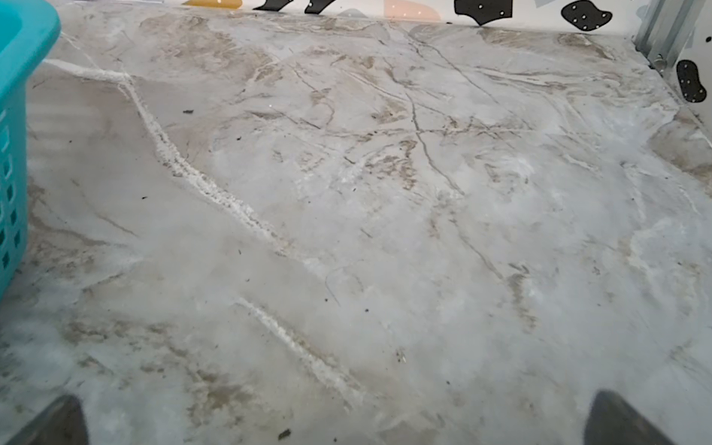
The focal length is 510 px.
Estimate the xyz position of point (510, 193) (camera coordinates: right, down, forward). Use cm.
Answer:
(9.0, -1.8, 30.0)

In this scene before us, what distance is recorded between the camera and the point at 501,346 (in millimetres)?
236

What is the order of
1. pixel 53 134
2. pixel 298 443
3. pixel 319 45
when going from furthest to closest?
pixel 319 45 > pixel 53 134 > pixel 298 443

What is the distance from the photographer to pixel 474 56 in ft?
1.320

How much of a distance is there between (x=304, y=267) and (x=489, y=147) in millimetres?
149

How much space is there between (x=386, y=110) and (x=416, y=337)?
0.161m

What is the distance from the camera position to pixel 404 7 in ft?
1.535

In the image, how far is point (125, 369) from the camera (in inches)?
8.36

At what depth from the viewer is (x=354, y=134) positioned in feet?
1.061

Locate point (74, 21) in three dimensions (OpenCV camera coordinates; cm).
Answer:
(-23.3, -15.6, 38.8)

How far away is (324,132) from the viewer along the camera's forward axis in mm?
322

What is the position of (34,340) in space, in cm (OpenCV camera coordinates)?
(-13.4, 4.4, 21.6)

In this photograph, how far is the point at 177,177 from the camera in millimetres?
284

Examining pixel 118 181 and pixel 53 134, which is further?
pixel 53 134

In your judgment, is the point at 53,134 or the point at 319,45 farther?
the point at 319,45

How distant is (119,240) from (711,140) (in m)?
0.383

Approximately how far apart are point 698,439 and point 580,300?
0.063 m

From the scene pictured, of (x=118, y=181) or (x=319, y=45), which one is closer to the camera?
(x=118, y=181)

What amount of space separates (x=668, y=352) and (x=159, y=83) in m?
0.328

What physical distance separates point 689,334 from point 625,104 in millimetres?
185

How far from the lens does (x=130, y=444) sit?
0.196 meters

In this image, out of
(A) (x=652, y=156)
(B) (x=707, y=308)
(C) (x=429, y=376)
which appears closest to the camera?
(C) (x=429, y=376)

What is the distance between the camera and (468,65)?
1.286 feet
